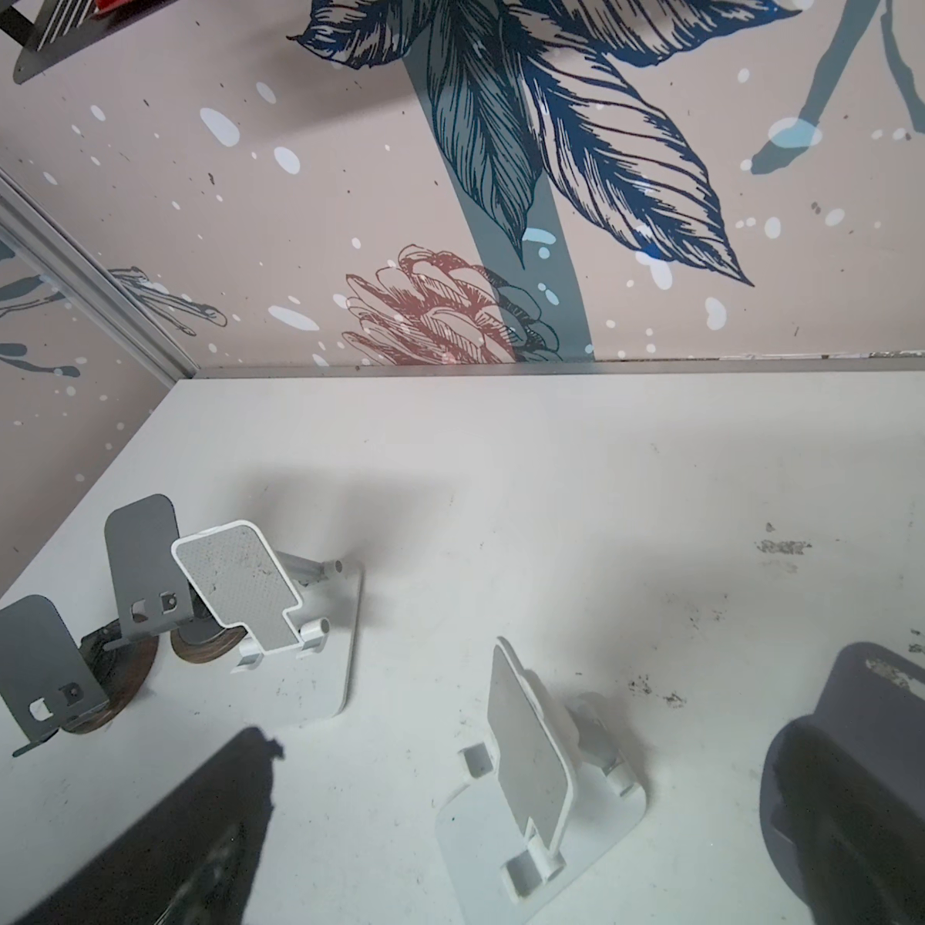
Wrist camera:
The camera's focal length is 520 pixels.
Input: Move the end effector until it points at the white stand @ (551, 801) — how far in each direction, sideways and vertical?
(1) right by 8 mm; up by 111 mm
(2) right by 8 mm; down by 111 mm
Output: 2
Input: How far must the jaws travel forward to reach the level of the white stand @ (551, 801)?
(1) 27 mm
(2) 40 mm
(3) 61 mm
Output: 3
